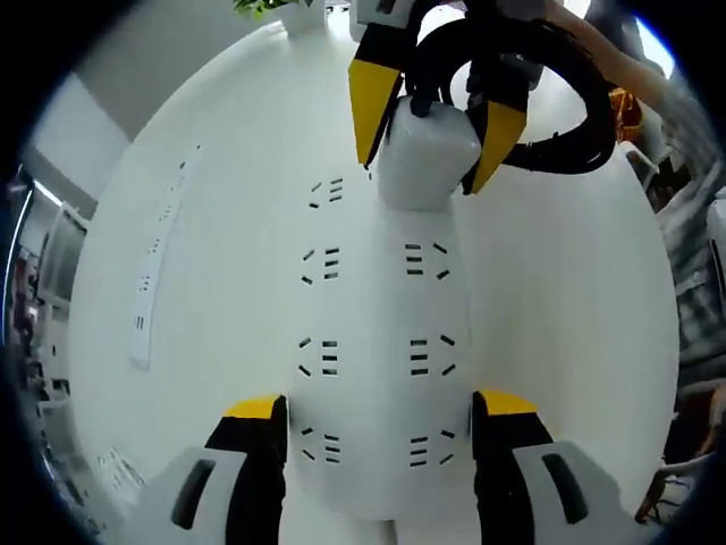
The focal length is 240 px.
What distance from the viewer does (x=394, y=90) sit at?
6.9 centimetres

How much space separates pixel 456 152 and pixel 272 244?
0.363 feet

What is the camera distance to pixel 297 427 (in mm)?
83

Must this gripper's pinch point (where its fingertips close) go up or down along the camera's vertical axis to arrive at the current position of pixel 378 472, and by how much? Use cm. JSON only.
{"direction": "down", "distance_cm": 2.3}

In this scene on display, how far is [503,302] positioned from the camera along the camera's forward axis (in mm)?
117

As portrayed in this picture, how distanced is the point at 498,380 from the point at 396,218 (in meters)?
0.099

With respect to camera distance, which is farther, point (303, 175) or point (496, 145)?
point (303, 175)

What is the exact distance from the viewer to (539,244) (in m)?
0.124

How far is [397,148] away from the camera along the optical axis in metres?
0.082

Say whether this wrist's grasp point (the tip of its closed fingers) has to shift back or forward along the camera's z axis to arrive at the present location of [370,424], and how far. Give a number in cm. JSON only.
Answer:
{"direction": "back", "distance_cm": 4.5}

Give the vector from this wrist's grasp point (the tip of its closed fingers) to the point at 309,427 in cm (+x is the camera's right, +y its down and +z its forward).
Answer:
(-2.3, 0.6, -4.3)

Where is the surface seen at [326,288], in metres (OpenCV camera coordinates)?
(-0.019, 0.001, 0.096)

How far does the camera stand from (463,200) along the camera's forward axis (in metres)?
0.134

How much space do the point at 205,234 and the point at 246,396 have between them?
0.377ft

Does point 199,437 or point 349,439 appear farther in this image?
point 199,437

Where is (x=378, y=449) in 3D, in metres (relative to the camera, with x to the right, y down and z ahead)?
(0.002, 0.062, 0.076)

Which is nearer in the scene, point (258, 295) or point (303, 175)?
point (258, 295)

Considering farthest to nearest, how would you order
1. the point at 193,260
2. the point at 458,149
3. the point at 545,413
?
the point at 193,260 > the point at 545,413 > the point at 458,149

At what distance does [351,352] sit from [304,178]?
119 mm

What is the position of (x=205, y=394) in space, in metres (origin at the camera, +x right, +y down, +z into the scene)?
(-0.105, 0.068, 0.112)

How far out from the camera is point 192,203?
15.2 centimetres

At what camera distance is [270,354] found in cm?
11.6

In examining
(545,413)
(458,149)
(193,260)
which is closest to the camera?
(458,149)

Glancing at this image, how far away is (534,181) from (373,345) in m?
0.164

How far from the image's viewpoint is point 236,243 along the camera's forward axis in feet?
0.444

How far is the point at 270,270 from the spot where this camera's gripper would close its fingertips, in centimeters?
8.2

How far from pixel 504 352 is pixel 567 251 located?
0.086m
